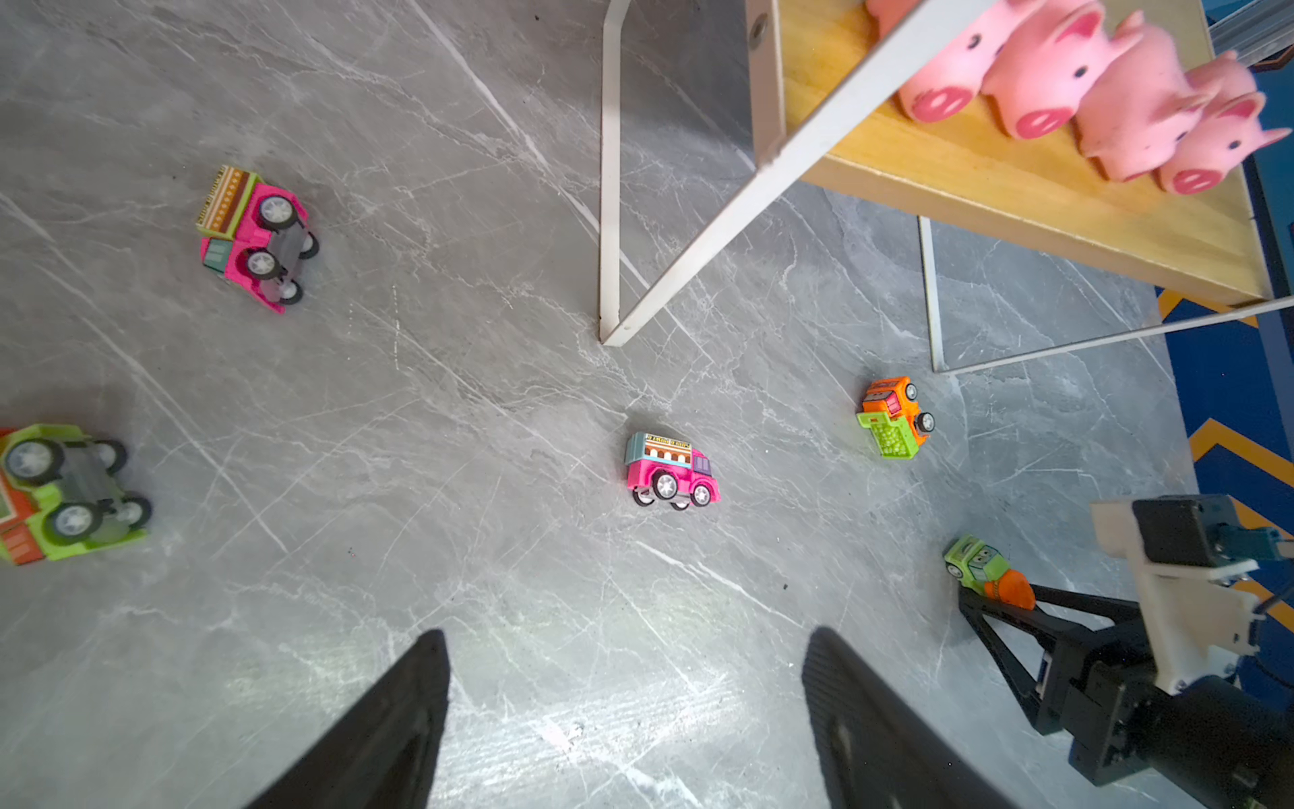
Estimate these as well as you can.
Input: What is the longest dimension of the pink truck seen at 671,470?
Output: approx. 0.048 m
Input: What does the pink truck seen at 671,470 measure across?
Output: approx. 0.031 m
Input: How far away from the viewer does the orange-and-green truck seen at 897,418 sit?
Output: approx. 0.307 m
Input: Between the orange drum and the pink truck seen at 671,470, which is further from where the shot was taken?
Output: the orange drum
